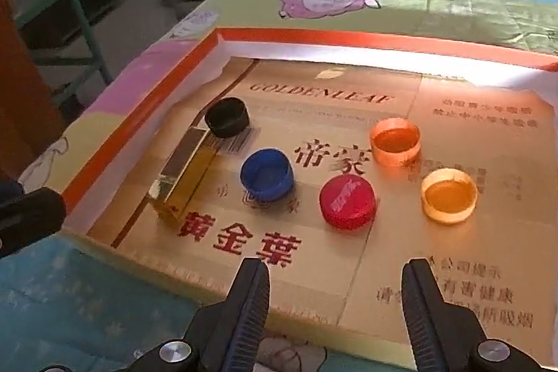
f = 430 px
Could you work out the distance between the blue cap at (268,171) and the red cap at (348,203)?
Answer: Approximately 5.4 cm
Determine the physical width of the blue cap at (268,171).
Answer: Approximately 3.0 cm
Tell me the width of the red cap at (348,203) in the real world.
Answer: Approximately 3.0 cm
